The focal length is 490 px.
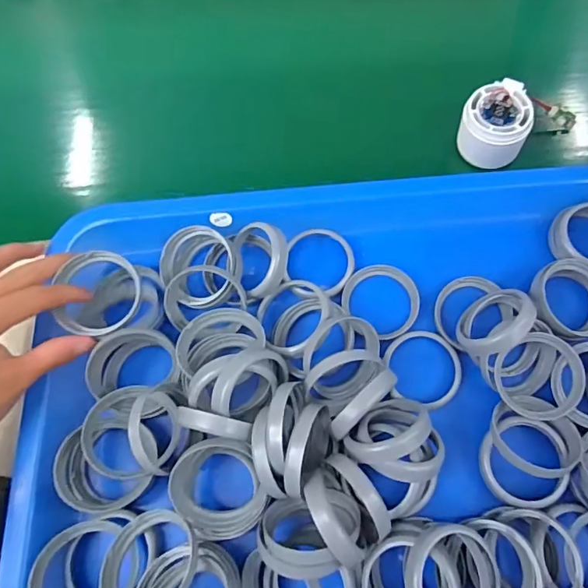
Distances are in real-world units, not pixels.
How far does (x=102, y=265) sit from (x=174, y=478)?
18.1 centimetres

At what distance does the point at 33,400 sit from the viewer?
357 mm

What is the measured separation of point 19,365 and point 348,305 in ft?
0.723

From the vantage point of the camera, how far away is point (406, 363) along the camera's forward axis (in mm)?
358

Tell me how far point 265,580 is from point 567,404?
230 mm

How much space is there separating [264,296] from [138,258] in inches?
4.35

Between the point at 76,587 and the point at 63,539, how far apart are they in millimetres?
34

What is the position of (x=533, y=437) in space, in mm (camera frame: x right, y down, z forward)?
(174, 102, 329)

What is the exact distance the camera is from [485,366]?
328 mm

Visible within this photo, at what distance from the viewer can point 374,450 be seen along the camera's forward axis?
12.06 inches

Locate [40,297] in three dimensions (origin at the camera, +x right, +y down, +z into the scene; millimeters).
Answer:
(-161, 2, 346)

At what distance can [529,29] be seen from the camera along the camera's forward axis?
2.133ft

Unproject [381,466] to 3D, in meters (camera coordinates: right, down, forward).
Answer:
(0.057, 0.107, 0.302)

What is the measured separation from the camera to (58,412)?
363mm

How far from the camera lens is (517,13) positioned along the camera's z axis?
2.133ft

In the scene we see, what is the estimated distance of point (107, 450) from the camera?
0.380m

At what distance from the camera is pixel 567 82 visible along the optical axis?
0.635m
